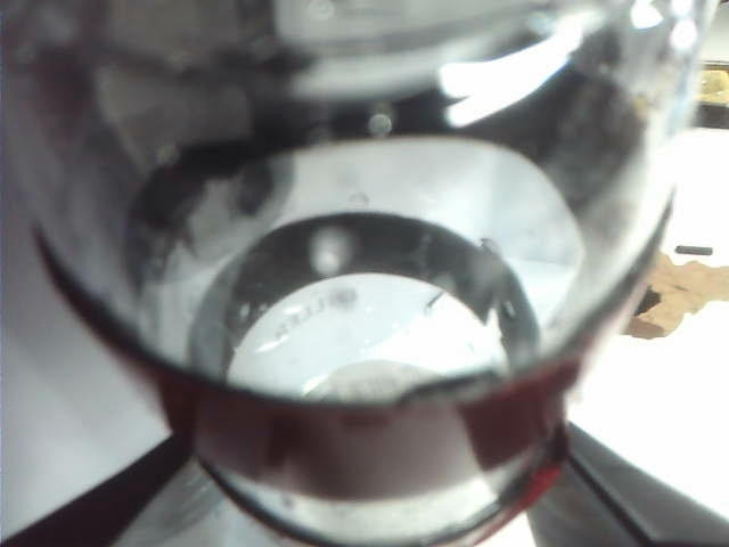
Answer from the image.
1. How far away does point 655,382 sit from the point where this was shot? Give it in mm.
211mm
2. which of point 682,427 and point 711,296 does the camera see from farther away
Point 711,296
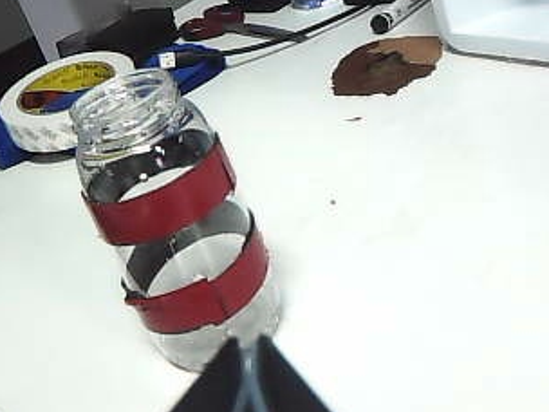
3. How far away does point 26,46 sit from the point where this was shot? Give it in mm.
4316mm
4. which of point 64,228 and point 400,282 does the camera see from farther away
Point 64,228
